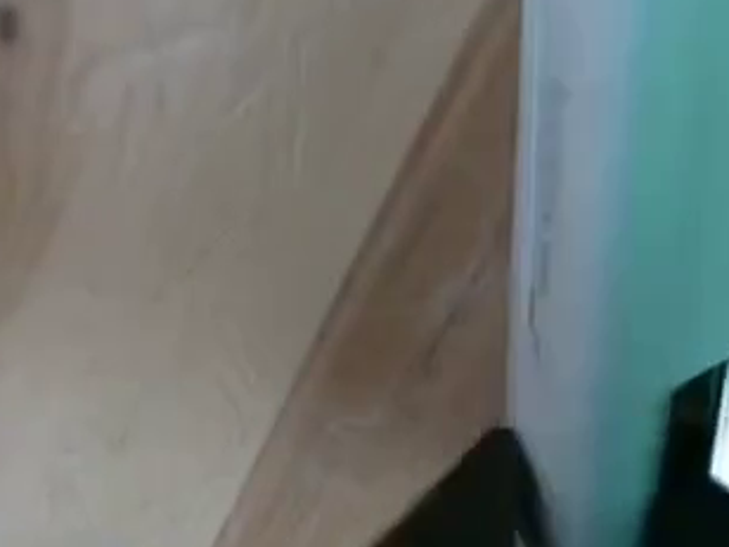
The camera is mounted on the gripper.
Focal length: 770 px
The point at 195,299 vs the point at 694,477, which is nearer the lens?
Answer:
the point at 694,477
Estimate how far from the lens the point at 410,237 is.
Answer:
0.106 meters
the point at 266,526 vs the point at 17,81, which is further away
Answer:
the point at 266,526
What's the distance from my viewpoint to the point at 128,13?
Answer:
0.096 meters
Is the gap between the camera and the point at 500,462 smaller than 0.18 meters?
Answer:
yes
